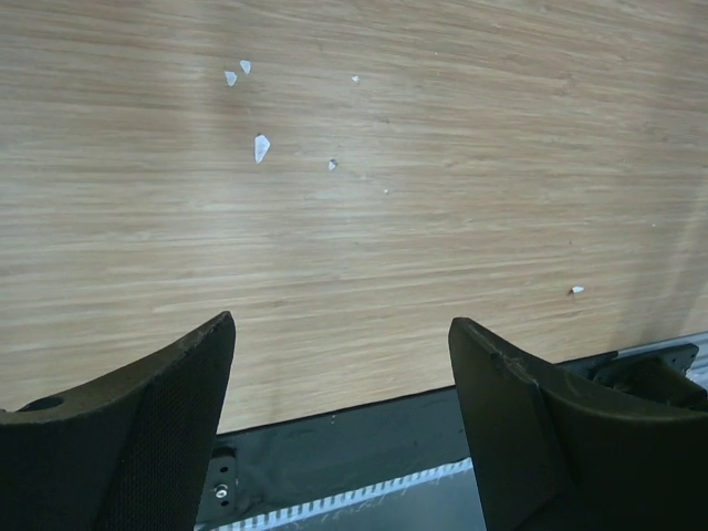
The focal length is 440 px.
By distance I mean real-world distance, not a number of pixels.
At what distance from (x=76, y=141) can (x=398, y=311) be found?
0.807ft

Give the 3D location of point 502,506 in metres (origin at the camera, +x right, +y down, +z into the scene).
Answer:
(0.034, 0.055, 0.099)

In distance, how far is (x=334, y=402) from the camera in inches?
14.67

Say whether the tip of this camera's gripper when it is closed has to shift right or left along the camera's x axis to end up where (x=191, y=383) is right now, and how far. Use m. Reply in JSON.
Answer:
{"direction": "left", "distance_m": 0.037}

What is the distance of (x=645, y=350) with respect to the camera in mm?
544

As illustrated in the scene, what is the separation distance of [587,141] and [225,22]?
29.3 centimetres

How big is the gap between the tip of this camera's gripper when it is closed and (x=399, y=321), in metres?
0.217

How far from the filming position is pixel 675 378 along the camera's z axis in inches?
20.03

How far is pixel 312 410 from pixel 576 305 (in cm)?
29.0

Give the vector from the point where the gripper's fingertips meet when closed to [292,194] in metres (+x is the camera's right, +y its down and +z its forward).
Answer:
(-0.037, -0.065, 0.129)

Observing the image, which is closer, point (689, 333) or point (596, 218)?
point (596, 218)

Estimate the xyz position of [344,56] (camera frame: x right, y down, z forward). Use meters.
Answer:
(-0.006, -0.124, 0.254)

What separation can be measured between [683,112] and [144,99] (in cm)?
43.9

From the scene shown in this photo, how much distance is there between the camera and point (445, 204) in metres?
0.328

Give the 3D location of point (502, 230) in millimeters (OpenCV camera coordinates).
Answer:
(123, -31, 362)

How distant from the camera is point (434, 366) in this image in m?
0.402

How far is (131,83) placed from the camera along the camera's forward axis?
22.0 cm

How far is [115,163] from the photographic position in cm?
23.2

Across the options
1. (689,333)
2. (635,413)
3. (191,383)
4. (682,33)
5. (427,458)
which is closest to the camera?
(635,413)

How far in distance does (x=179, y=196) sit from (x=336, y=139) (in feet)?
0.332

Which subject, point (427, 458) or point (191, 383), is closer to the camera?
point (191, 383)

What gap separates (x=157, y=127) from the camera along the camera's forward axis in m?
0.233

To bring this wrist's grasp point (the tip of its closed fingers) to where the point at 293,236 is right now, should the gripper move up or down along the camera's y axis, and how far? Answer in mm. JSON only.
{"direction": "up", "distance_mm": 39}

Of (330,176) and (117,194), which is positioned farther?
(330,176)

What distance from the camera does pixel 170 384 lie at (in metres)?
0.094

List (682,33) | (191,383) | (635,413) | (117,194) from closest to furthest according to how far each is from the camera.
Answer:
(635,413) → (191,383) → (117,194) → (682,33)

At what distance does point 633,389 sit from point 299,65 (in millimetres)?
539
